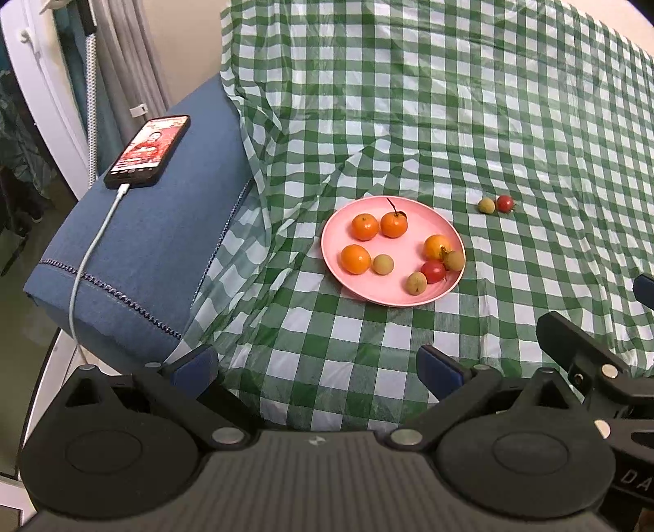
Suppose someone pokes the charging phone so it slides right in the picture; does it go toward the centre or away from the centre of the frame?
toward the centre
If the photo were rotated 180 degrees, which side of the small orange fruit near (355, 259) would the charging phone be on, right or left?
right
If a crop mistakenly cut the red tomato near (434, 270) out of the photo, which half was kept, right or left?
left
Where, left or right, would the red tomato near (434, 270) be in a left-right mirrored copy of the picture?
left
